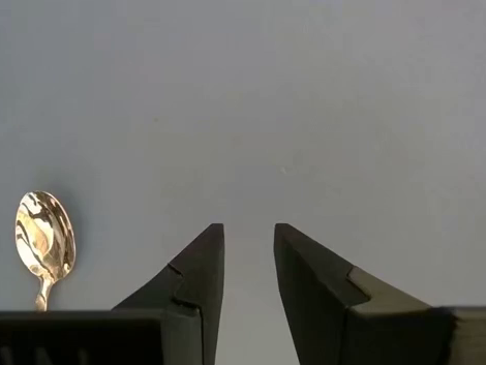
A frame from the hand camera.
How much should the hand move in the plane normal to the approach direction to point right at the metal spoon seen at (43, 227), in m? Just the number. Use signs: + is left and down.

(0.109, 0.030)

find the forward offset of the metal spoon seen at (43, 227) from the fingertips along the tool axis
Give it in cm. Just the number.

6.5

